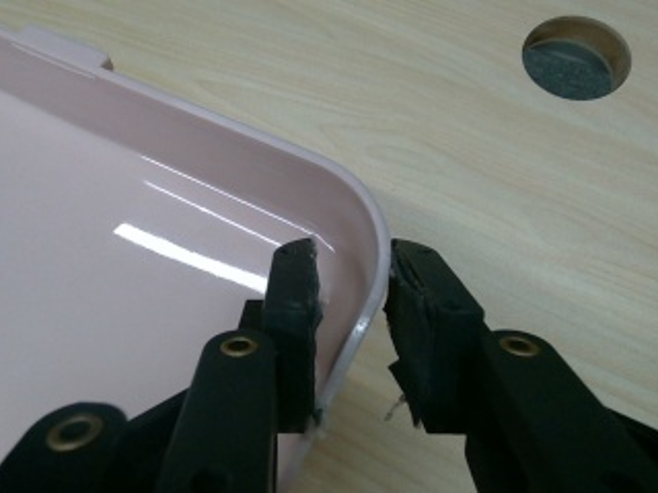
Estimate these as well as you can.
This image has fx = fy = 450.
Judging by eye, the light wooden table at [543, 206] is twenty centimetres from the camera.
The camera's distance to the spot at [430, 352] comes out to eight centimetres.
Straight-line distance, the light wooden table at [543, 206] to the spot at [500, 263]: three centimetres.
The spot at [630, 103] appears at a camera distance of twenty-one centimetres.
